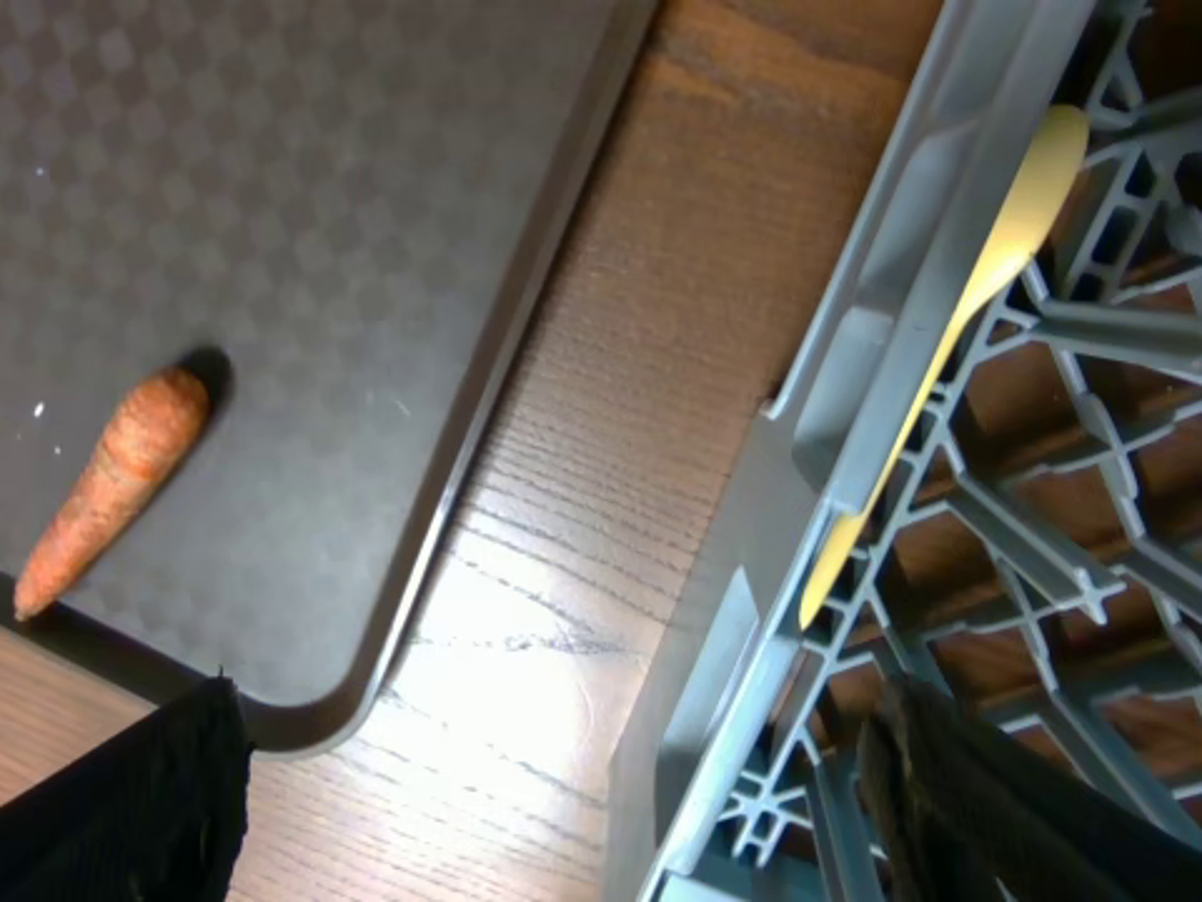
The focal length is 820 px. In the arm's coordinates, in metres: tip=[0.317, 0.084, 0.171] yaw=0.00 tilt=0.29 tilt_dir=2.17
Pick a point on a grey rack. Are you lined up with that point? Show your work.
Grey rack: pixel (732, 780)
Spot straight below the gripper: (637, 452)
Error right in the image ~ 0.029 m
Error up in the image ~ -0.054 m
Image right, in the arm's axes = (cos(yaw), sin(yaw)) = (cos(0.00), sin(0.00)) = (1.000, 0.000)
Image up, in the arm's axes = (-sin(yaw), cos(yaw)) = (0.000, 1.000)
Move = error right * image right + error up * image up = 0.029 * (1.000, 0.000) + (-0.054) * (0.000, 1.000) = (0.029, -0.054) m
Target = tip + move = (0.317, 0.084) + (0.029, -0.054) = (0.346, 0.030) m
Distance to move = sqrt(0.029**2 + (-0.054)**2) = 0.061 m
Lined up (within 0.02 m)? 0.061 >= 0.02, so no
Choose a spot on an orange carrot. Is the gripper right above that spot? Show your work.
Orange carrot: pixel (154, 429)
Spot straight below the gripper: (637, 452)
Error right in the image ~ -0.160 m
Error up in the image ~ 0.006 m
Image right, in the arm's axes = (cos(yaw), sin(yaw)) = (cos(0.00), sin(0.00)) = (1.000, 0.000)
Image up, in the arm's axes = (-sin(yaw), cos(yaw)) = (0.000, 1.000)
Move = error right * image right + error up * image up = -0.160 * (1.000, 0.000) + 0.006 * (0.000, 1.000) = (-0.160, 0.006) m
Target = tip + move = (0.317, 0.084) + (-0.160, 0.006) = (0.157, 0.090) m
Distance to move = sqrt((-0.160)**2 + 0.006**2) = 0.160 m
Lined up (within 0.02 m)? 0.160 >= 0.02, so no
